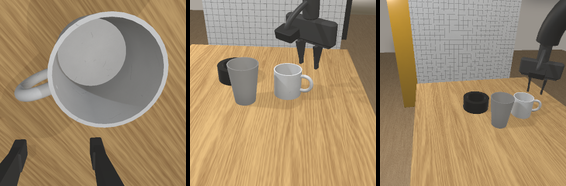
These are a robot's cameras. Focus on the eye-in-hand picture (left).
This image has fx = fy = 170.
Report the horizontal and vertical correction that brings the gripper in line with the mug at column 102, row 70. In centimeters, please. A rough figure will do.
Aiming the tool tip at the mug at column 102, row 70 without moving forward requires 5 centimetres right and 4 centimetres up.
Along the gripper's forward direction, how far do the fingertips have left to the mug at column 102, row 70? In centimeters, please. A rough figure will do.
Depth-wise, along the approach, the mug at column 102, row 70 lies in front of the fingers by 8 centimetres.
